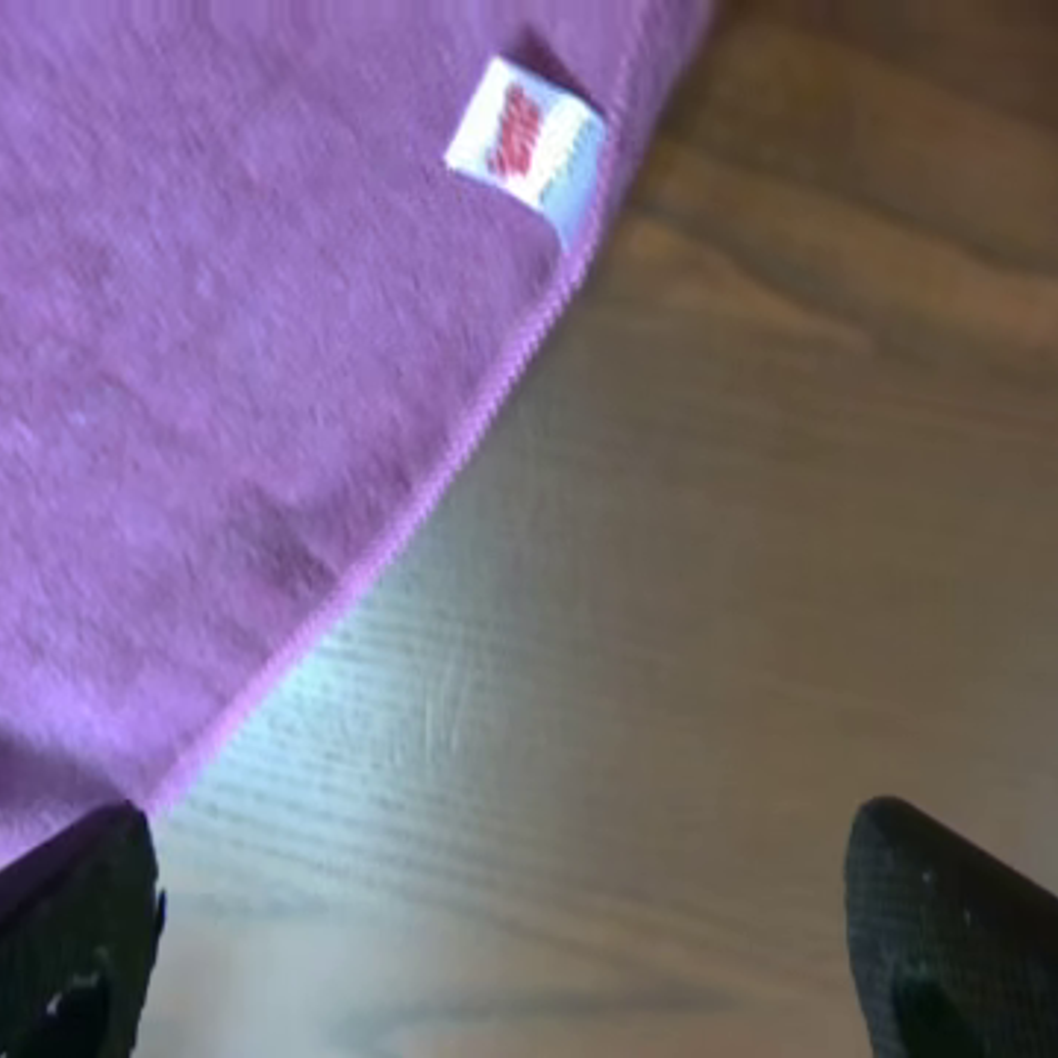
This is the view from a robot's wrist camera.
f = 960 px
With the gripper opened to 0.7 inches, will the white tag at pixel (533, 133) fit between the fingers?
No.
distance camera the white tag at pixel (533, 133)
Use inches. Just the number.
7.0
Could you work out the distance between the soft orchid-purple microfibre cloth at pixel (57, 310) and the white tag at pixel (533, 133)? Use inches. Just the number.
4.1
